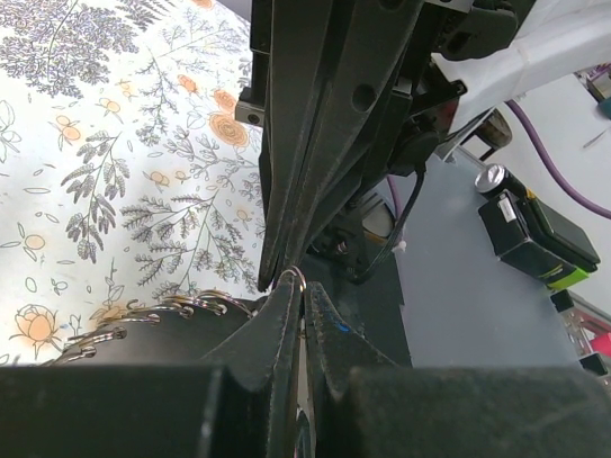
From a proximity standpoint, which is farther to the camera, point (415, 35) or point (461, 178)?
point (461, 178)

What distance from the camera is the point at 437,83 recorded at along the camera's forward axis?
13.69 inches

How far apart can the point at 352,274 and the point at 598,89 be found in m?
2.868

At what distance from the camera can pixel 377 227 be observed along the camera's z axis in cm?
46.3

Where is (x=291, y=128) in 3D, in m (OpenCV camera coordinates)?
(-0.005, -0.036, 0.160)

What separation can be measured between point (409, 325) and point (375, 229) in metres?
0.107

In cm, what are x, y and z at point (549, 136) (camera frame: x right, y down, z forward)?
(139.1, -52.5, 249.7)

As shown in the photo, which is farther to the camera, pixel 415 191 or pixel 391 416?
pixel 415 191

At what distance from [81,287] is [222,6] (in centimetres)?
42.5

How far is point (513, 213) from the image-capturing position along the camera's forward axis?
0.634m

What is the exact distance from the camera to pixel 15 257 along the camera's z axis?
0.726 feet

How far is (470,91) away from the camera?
0.350m

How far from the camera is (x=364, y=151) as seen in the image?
0.187m

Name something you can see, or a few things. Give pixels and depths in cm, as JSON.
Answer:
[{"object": "fringe", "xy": [146, 313], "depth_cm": 24.7}]

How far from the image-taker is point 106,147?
29.9cm

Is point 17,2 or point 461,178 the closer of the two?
point 17,2

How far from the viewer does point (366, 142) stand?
18.6 centimetres

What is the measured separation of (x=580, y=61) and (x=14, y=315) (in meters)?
0.447
